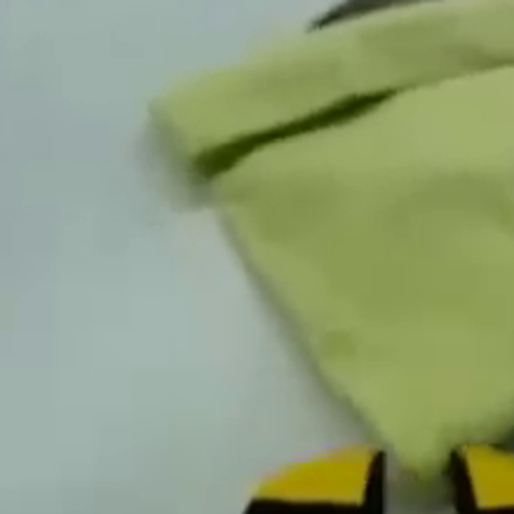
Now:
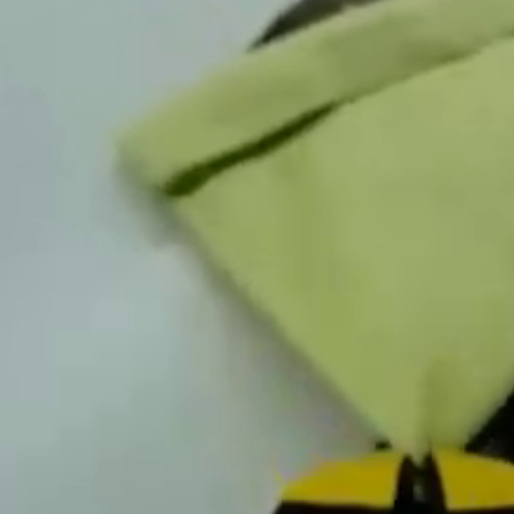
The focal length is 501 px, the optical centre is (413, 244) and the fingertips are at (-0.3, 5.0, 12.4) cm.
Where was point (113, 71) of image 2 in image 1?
[148, 53]
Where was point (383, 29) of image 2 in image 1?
[426, 28]
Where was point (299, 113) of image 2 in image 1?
[337, 99]
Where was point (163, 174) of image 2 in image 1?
[196, 143]
